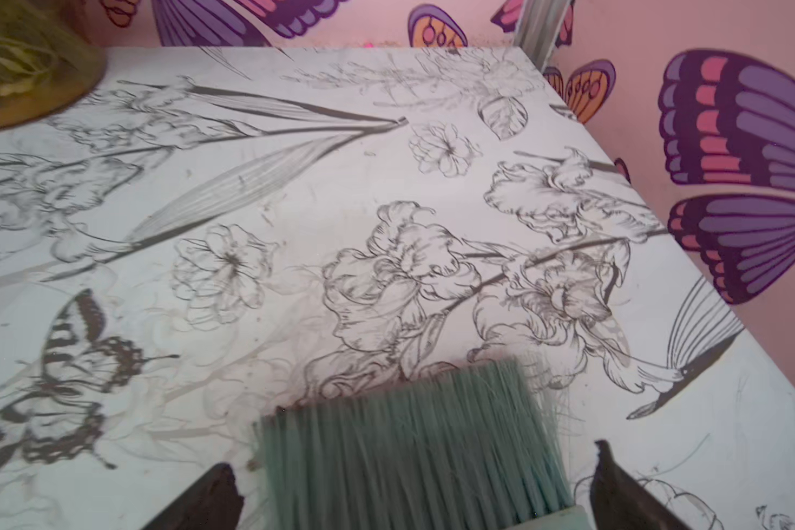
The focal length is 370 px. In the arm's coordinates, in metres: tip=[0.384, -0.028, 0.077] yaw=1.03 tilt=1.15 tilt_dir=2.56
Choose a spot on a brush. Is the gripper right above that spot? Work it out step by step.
Brush: at (407, 452)
Going straight down, the gripper lands at: (399, 520)
Error right in the picture ≈ 0.003 m
Error up in the picture ≈ 0.023 m
Picture right, in the arm's axes = (cos(yaw), sin(yaw)) = (cos(1.03), sin(1.03)) = (0.515, 0.857)
Picture up, in the arm's axes = (-sin(yaw), cos(yaw)) = (-0.857, 0.515)
Move = error right × picture right + error up × picture up = 0.003 × (0.515, 0.857) + 0.023 × (-0.857, 0.515) = (-0.018, 0.014) m
Goal = tip + move = (0.384, -0.028) + (-0.018, 0.014) = (0.366, -0.014) m
Distance to move = √((-0.018)² + 0.014²) = 0.023 m
Lined up (within 0.02 m)? 0.023 ≥ 0.02, so no
